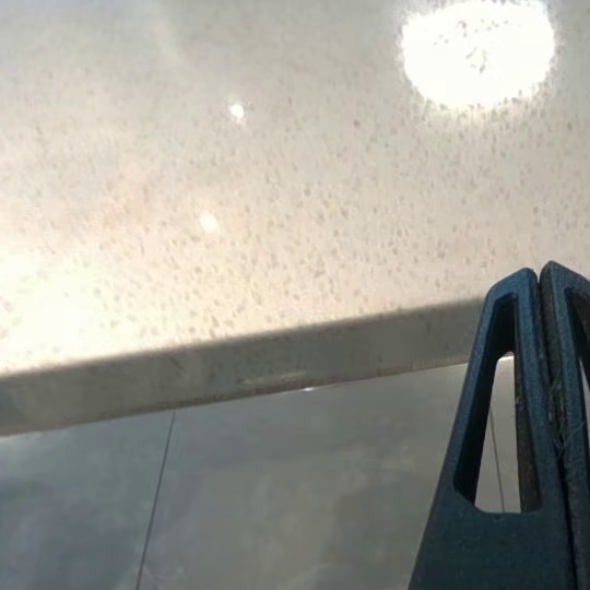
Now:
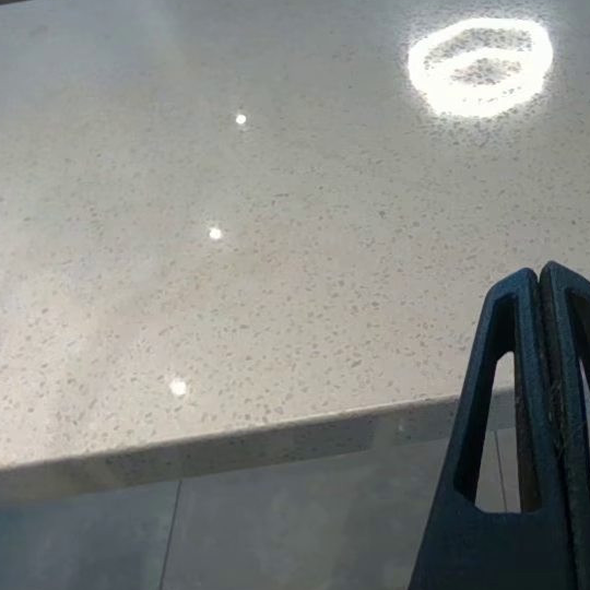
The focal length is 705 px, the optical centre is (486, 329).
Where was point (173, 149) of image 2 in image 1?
[131, 67]
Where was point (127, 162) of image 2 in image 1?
[80, 81]
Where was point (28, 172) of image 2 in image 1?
out of view
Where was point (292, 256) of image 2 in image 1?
[254, 166]
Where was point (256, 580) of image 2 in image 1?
[240, 566]
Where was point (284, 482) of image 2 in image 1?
[271, 465]
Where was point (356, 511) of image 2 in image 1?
[346, 495]
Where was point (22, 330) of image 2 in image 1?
out of view
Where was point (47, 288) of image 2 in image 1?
out of view
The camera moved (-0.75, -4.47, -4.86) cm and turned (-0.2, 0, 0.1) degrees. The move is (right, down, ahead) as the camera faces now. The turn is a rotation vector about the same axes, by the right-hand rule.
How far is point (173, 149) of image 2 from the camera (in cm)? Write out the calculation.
Match in image 1: (131, 67)
Lens distortion: too large to triangulate
Depth by eye ≈ 51.4 cm
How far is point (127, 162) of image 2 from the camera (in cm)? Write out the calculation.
Match in image 1: (80, 81)
Lens distortion: too large to triangulate
Depth by eye ≈ 50.8 cm
